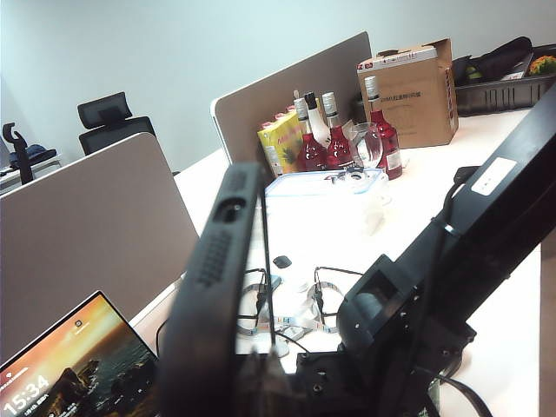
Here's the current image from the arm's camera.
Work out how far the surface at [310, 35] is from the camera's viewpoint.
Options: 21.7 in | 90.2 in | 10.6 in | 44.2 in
90.2 in
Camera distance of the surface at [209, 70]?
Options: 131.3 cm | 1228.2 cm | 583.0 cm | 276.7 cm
276.7 cm
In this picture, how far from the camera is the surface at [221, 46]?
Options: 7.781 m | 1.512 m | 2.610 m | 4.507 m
2.610 m
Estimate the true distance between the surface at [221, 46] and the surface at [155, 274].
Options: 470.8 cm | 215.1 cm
215.1 cm
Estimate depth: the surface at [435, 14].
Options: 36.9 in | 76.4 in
76.4 in
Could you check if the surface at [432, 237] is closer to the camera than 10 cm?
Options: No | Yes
No
